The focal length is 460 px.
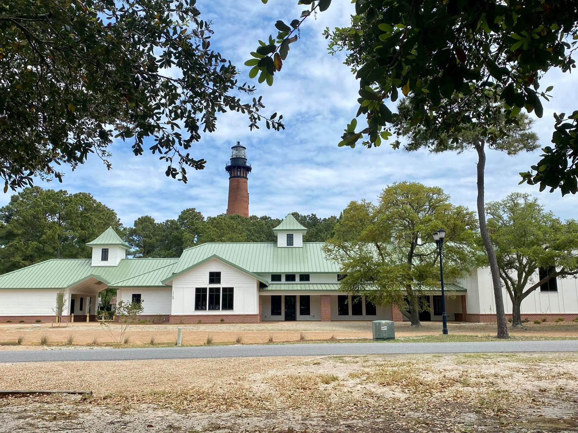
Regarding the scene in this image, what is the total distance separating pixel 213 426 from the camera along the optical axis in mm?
5342

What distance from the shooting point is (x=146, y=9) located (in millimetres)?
5771

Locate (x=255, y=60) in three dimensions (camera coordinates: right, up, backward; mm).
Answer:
(-245, 1132, -3370)

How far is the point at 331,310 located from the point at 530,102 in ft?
112

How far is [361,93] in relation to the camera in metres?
3.29

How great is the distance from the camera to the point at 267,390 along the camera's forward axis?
7403mm

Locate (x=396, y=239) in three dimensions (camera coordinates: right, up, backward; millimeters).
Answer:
(6216, -1311, -26887)

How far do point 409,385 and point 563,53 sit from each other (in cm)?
520

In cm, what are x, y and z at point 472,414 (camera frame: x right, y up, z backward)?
(225, -243, -566)

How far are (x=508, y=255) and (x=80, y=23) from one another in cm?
2368

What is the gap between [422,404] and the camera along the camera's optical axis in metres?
6.25

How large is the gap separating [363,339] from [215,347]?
6.10 meters

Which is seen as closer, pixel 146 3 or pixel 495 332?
pixel 146 3

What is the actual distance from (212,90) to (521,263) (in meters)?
22.2

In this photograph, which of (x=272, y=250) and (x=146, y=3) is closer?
(x=146, y=3)

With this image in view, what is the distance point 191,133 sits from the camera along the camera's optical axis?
6.01 metres

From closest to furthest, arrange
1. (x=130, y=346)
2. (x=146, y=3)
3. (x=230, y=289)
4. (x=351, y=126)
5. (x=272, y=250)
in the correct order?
(x=351, y=126) → (x=146, y=3) → (x=130, y=346) → (x=230, y=289) → (x=272, y=250)

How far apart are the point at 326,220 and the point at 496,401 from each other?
6838 cm

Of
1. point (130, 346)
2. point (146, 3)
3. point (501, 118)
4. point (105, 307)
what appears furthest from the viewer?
point (105, 307)

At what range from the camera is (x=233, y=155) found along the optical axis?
7615cm

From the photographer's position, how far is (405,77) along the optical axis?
11.1 feet

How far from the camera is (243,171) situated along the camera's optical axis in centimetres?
7659
